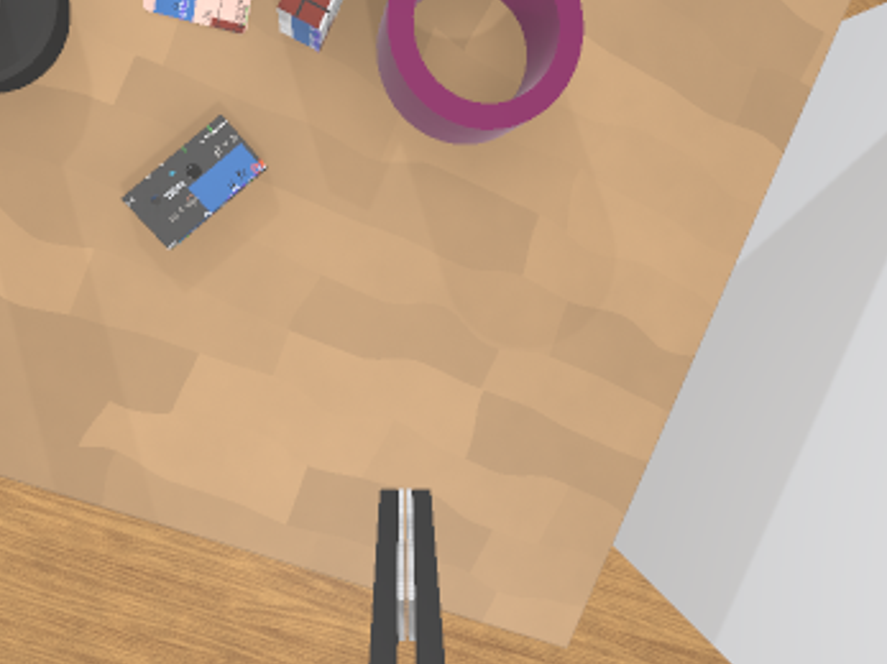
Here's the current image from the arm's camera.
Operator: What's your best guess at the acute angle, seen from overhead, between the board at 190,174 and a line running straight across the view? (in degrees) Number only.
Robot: 40
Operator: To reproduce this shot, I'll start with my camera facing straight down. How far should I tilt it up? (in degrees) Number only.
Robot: 15
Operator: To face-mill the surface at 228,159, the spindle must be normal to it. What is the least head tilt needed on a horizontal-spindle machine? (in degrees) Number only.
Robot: 90
